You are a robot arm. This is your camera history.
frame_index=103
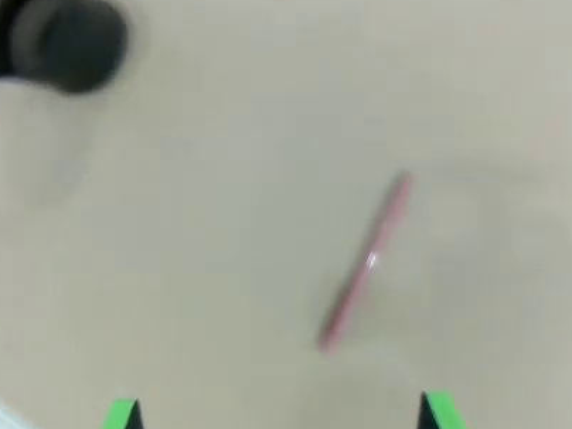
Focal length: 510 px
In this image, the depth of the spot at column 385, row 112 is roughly 13.9 inches.
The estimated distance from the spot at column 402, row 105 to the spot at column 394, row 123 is 0.6 inches.
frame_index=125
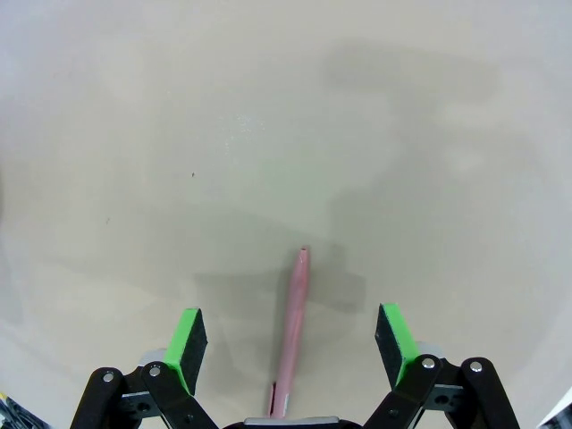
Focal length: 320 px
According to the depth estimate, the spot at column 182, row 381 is 3.8 inches from the camera.
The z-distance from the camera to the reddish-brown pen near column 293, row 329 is 6.7 inches.
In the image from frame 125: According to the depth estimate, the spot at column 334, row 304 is 6.5 inches from the camera.
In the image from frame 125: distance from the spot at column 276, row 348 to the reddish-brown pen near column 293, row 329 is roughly 0.9 inches
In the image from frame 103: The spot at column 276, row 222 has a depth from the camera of 14.4 inches.
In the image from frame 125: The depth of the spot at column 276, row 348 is 7.1 inches.
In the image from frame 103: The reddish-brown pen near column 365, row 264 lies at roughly 14.1 inches from the camera.
